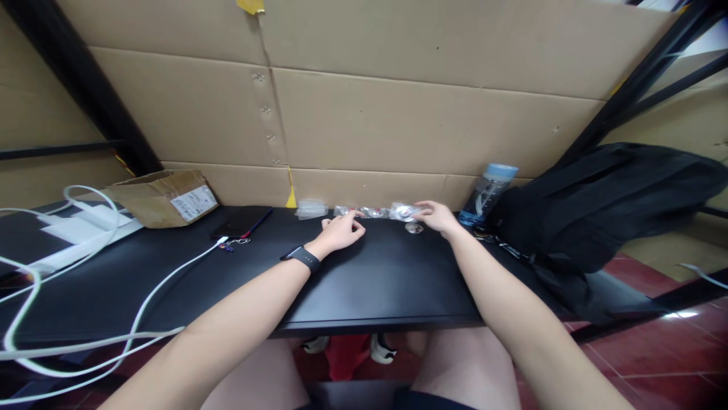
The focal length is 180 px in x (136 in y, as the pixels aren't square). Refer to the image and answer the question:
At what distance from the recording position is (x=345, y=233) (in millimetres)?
377

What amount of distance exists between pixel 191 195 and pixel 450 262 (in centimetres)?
68.2

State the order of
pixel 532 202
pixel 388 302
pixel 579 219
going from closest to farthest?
pixel 388 302 → pixel 579 219 → pixel 532 202

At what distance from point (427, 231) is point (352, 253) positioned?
243 millimetres

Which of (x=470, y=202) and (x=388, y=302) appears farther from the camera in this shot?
(x=470, y=202)

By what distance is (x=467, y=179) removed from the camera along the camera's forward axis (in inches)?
22.10

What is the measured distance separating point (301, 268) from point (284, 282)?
0.037 metres

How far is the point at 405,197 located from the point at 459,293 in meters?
0.360

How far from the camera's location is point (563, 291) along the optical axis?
34.6 centimetres

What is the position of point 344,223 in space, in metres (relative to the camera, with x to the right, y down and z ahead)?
(-0.060, 0.059, 0.394)

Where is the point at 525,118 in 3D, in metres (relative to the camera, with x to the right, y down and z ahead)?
(0.397, -0.286, 0.460)

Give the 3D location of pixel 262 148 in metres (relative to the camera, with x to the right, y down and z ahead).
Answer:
(-0.275, -0.178, 0.447)

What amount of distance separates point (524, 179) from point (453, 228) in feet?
1.342

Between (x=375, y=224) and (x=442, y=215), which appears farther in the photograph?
(x=375, y=224)

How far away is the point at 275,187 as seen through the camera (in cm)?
52.2

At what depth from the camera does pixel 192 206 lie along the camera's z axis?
1.470ft

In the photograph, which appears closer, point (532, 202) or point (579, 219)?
point (579, 219)

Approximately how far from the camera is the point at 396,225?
20.82 inches

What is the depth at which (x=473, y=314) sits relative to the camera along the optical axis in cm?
33.2

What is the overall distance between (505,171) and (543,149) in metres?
0.183

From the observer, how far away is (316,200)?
1.847 feet

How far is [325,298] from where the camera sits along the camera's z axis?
30.4cm

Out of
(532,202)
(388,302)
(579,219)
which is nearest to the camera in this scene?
(388,302)
